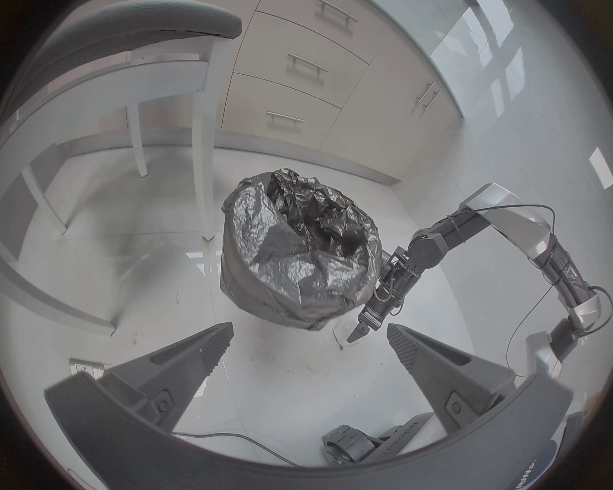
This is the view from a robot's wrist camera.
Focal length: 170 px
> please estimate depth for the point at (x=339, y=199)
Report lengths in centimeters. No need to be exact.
30cm
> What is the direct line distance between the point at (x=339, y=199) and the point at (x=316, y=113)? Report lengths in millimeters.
533mm
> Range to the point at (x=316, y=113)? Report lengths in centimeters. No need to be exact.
57cm
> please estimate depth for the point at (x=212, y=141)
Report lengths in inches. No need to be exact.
8in
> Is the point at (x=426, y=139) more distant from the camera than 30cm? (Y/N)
Y
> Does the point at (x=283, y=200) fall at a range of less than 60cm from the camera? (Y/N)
Y
